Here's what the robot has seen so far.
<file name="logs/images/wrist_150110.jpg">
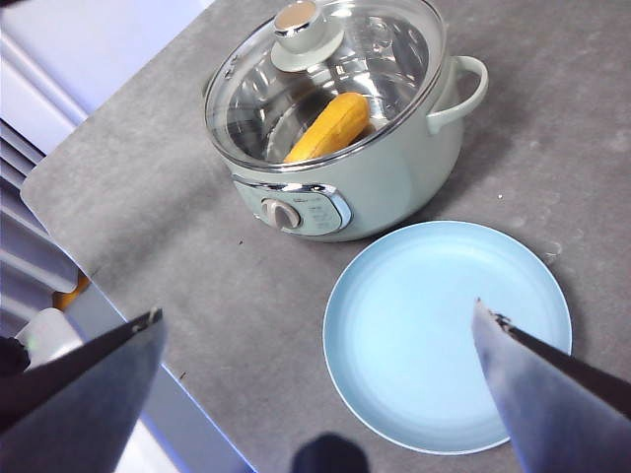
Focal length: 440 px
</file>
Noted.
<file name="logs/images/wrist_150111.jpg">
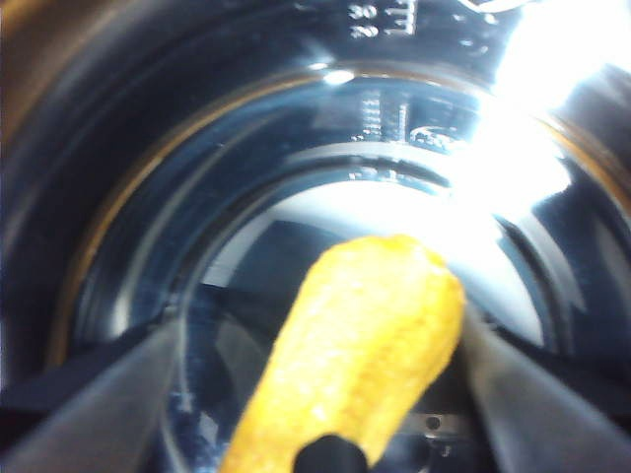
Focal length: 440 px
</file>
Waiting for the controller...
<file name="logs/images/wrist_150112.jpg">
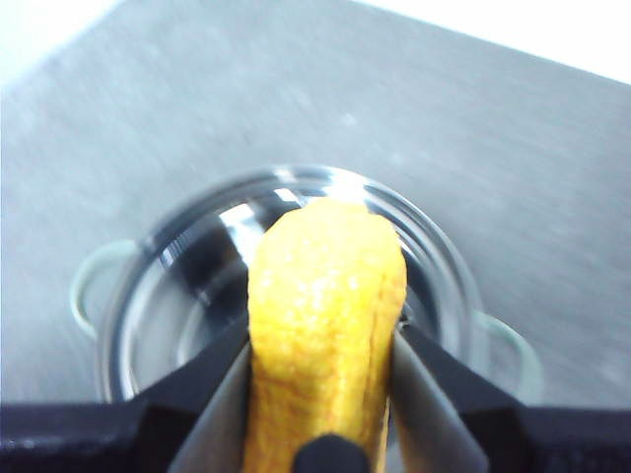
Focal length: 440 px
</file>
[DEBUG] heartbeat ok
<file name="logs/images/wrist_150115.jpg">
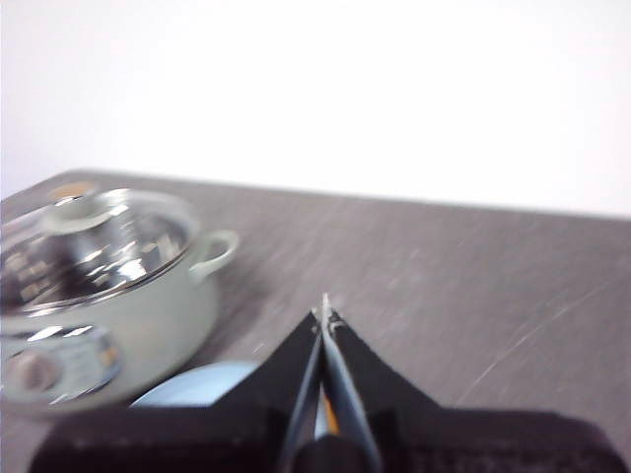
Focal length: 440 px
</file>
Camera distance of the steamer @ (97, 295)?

Depth: 0.381 m.

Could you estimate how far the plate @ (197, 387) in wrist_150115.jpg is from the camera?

About 0.441 m.

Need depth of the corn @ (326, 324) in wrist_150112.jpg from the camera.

Maybe 0.096 m.

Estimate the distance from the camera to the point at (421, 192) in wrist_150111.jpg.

Looks like 0.150 m.

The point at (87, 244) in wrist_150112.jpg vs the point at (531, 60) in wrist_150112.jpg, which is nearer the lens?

That's the point at (87, 244) in wrist_150112.jpg.

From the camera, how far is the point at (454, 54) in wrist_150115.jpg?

Its depth is about 0.672 m.

